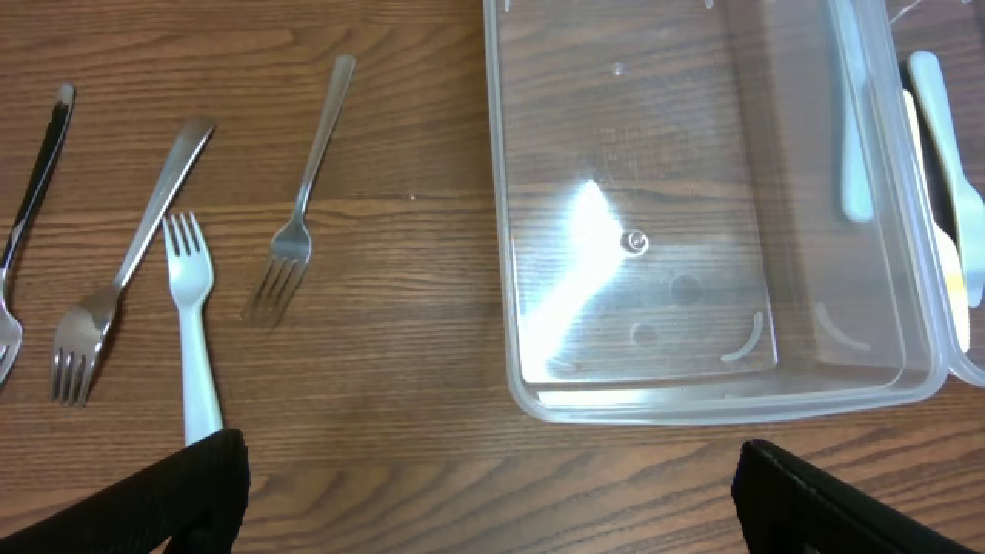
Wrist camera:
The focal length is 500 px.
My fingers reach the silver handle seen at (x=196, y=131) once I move 18.8 centimeters left, 1.8 centimeters up and 25.1 centimeters forward.
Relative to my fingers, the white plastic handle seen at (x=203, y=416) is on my left.
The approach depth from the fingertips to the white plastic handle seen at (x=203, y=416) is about 14.4 centimeters.
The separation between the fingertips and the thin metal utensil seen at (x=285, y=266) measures 24.3 centimeters.
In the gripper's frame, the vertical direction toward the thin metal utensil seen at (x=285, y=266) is down.
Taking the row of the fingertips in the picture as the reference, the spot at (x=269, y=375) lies above it.
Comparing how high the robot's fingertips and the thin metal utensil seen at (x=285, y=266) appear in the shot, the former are lower.
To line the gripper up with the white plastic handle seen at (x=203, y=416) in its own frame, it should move 16.2 centimeters left and 11.9 centimeters down.
